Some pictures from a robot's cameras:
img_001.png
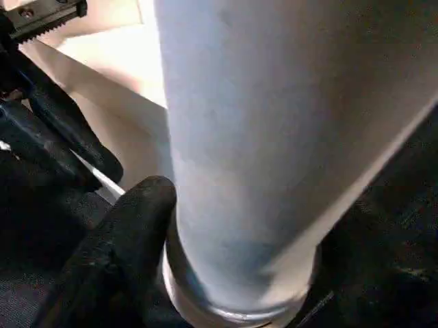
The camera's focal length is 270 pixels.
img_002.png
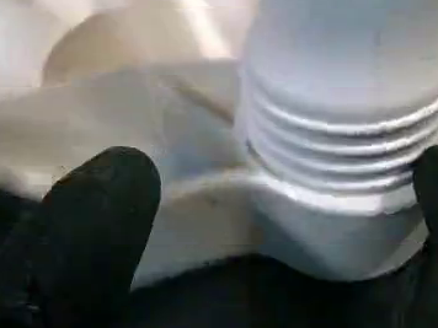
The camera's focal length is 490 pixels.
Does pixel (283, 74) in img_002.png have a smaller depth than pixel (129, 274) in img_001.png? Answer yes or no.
No.
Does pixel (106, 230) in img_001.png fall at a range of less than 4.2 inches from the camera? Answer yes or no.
Yes.
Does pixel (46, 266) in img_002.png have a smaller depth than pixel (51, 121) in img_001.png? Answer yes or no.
Yes.
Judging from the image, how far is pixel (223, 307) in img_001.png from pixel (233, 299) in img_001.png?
0.2 inches.
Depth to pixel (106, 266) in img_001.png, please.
2.4 inches.
